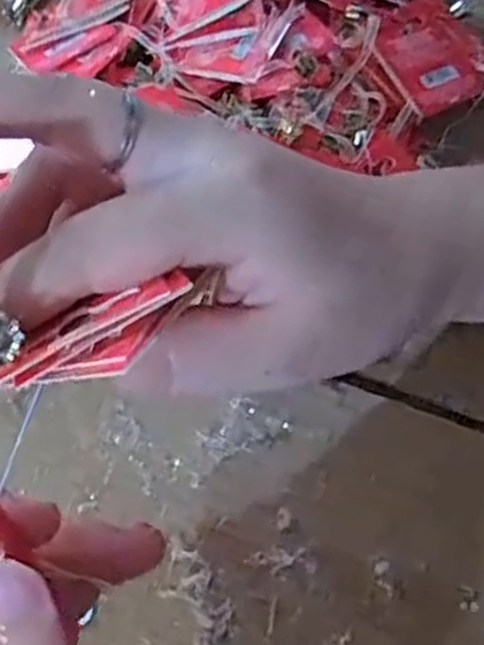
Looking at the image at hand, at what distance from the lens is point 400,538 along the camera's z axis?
310 millimetres

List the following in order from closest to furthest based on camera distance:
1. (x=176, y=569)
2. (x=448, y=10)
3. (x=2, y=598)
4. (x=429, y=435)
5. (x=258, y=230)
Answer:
(x=2, y=598) < (x=258, y=230) < (x=176, y=569) < (x=429, y=435) < (x=448, y=10)

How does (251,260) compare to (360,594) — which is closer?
(251,260)

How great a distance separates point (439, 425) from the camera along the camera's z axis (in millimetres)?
332

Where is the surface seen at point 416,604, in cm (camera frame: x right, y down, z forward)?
(6.3, 10.2, 29.8)

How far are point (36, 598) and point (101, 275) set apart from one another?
7.0 cm

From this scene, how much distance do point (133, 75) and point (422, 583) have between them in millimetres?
255

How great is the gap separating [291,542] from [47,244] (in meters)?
0.17

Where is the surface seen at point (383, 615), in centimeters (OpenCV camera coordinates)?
(5.1, 10.5, 29.5)

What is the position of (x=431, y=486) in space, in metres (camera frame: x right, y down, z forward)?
(0.075, 0.065, 0.322)

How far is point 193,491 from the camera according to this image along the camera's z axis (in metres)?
0.31

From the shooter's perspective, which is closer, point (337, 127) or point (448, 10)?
point (337, 127)

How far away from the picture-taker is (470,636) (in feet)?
0.97

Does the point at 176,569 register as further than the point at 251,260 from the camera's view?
Yes

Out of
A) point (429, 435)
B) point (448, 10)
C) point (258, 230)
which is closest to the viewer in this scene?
point (258, 230)

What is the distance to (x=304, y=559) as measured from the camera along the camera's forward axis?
0.30 metres

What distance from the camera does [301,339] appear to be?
0.20m

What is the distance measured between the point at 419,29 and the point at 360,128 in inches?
2.69

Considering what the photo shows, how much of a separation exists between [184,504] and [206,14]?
8.86 inches

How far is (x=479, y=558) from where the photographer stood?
311 millimetres

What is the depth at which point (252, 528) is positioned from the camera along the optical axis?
0.30 m

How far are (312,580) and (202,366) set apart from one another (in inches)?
5.32

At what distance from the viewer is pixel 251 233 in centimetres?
18.5
